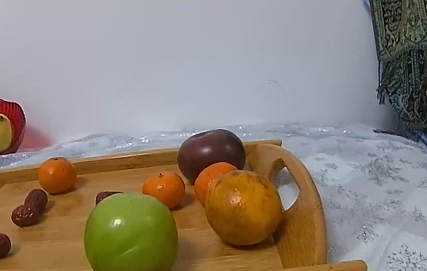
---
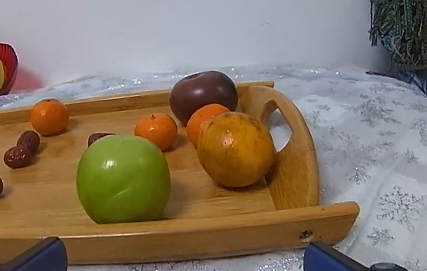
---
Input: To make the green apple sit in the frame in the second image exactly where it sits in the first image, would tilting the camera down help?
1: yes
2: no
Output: 2
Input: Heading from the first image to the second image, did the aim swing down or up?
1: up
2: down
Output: 2
